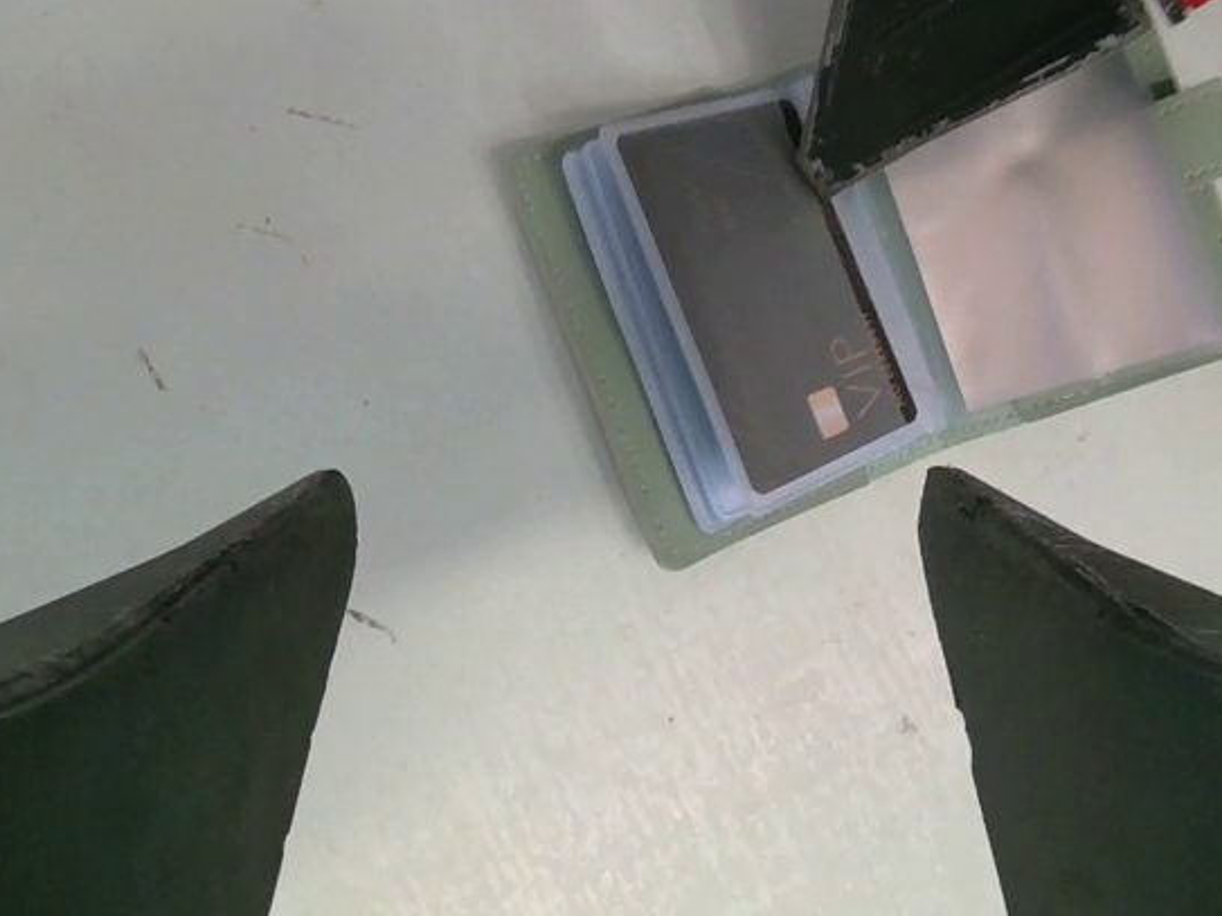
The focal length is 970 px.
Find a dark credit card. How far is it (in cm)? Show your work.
Pixel: (791, 343)
Opposite edges: (698, 119), (837, 458)
Size in the image = sqrt((837 - 698)^2 + (458 - 119)^2) = 366 px
Real size: about 8.6 cm
Depth = focal length * real size / size in the image = 970 * 8.6 / 366 = 22.8 cm
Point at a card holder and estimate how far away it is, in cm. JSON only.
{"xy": [698, 505], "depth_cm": 22.3}
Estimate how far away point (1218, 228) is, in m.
0.217
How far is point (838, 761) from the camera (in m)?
0.235
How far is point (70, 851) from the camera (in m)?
0.075
